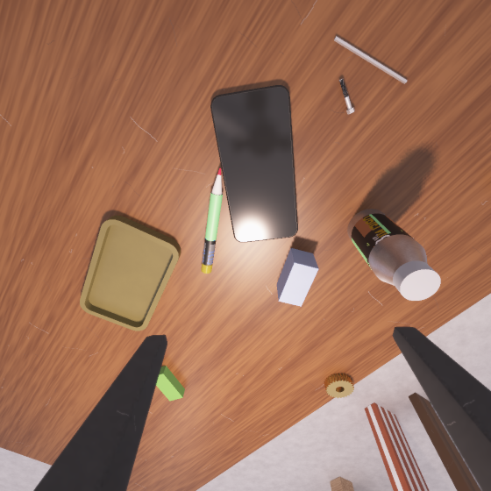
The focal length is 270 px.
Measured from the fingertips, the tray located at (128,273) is 0.302 metres away.
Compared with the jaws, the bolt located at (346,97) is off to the right.
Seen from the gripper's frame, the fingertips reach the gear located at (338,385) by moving 0.134 metres to the right, 0.307 metres down and 0.213 metres forward.
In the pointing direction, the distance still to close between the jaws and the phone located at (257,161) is 0.213 metres.
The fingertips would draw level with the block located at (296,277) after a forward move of 0.188 metres.
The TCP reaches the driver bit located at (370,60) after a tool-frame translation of 0.099 metres to the right, 0.113 metres up and 0.211 metres forward.
